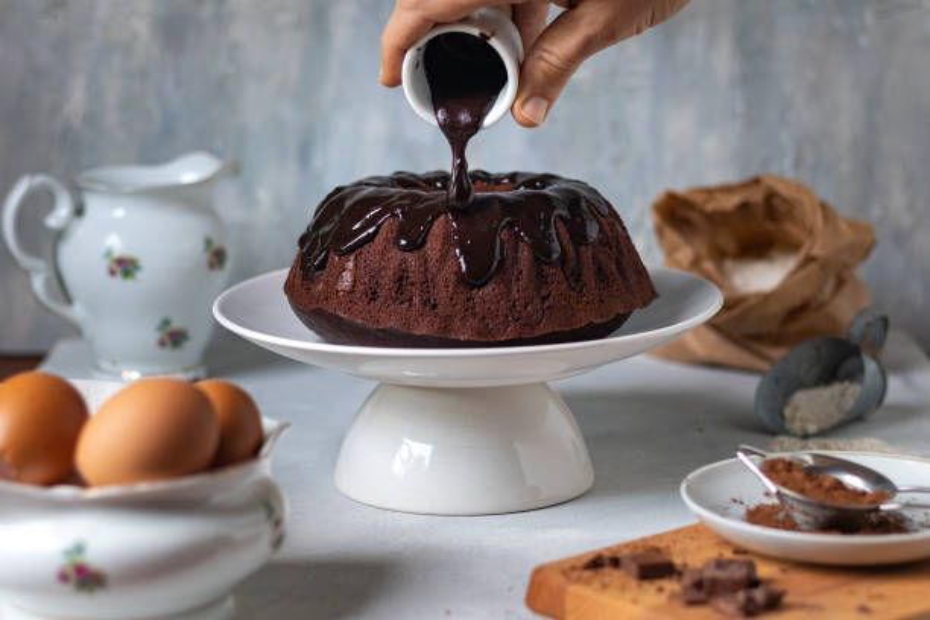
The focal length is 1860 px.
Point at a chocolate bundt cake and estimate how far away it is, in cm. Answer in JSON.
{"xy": [467, 265], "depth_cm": 97.4}
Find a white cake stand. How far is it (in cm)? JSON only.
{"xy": [464, 404], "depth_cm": 100.1}
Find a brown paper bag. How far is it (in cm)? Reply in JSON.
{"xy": [763, 268], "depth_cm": 140.9}
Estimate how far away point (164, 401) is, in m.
0.801
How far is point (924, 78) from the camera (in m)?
1.492
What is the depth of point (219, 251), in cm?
129.1
